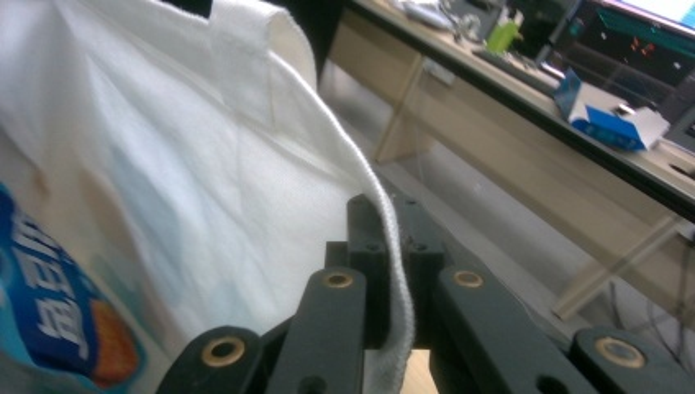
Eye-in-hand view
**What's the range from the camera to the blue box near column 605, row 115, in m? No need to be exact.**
Approximately 1.26 m.

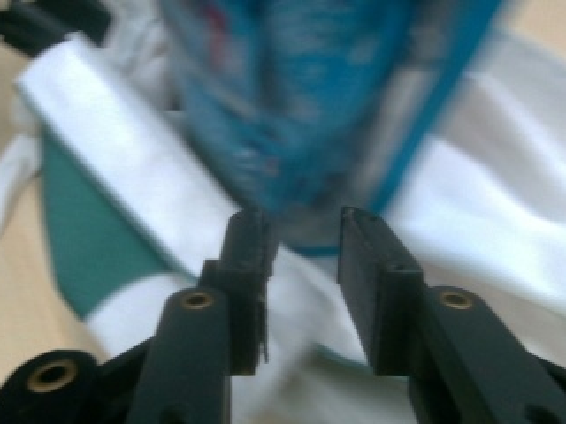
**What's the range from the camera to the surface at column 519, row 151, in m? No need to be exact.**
Approximately 0.25 m.

